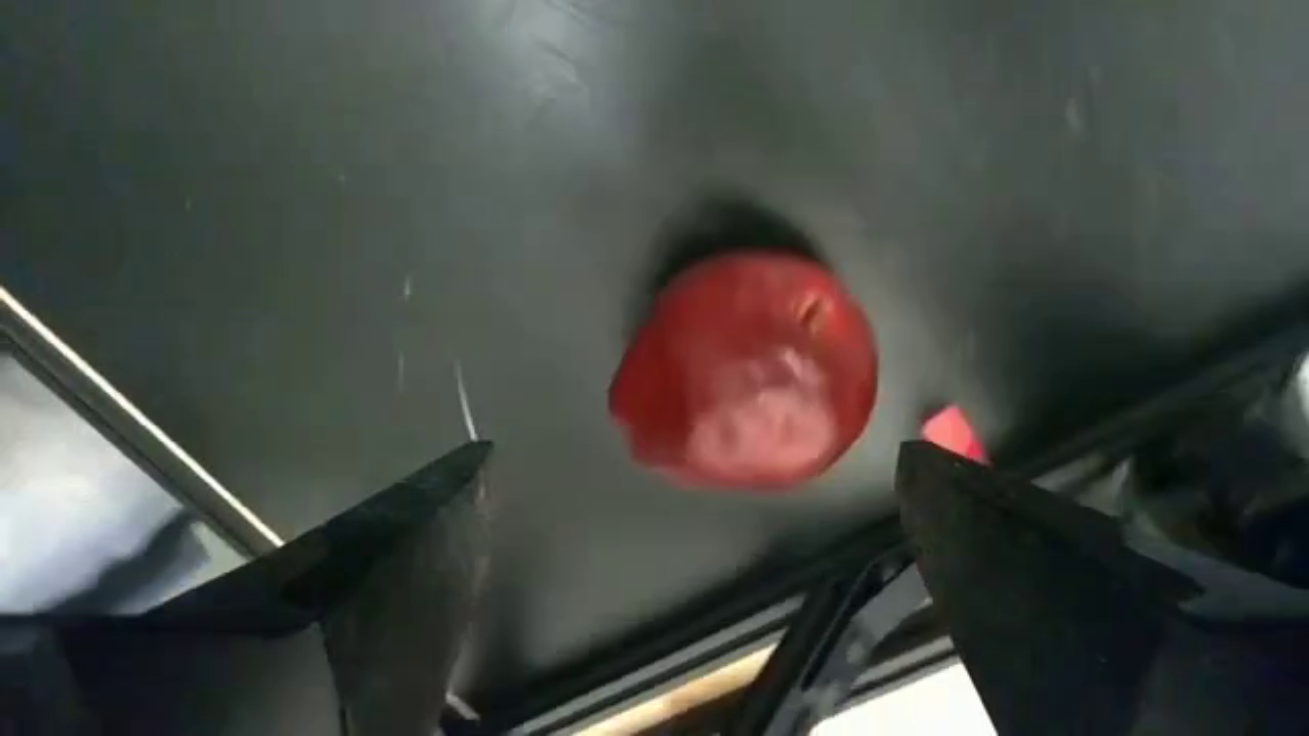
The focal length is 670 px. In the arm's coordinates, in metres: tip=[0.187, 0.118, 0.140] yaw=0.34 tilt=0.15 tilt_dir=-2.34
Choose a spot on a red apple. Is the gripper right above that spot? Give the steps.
Red apple: pixel (747, 373)
Where the gripper would land: (733, 294)
Error right in the picture: about 0.005 m
Error up in the picture: about -0.019 m
Picture right, in the arm's axes = (cos(yaw), sin(yaw)) = (cos(0.34), sin(0.34)) = (0.943, 0.333)
Picture up, in the arm's axes = (-sin(yaw), cos(yaw)) = (-0.333, 0.943)
Move = error right * picture right + error up * picture up = 0.005 * (0.943, 0.333) + (-0.019) * (-0.333, 0.943) = (0.011, -0.016) m
Goal = tip + move = (0.187, 0.118) + (0.011, -0.016) = (0.198, 0.102) m
Distance to move = sqrt(0.011^2 + (-0.016)^2) = 0.019 m
Lined up (within 0.02 m)? 0.019 < 0.02, so yes
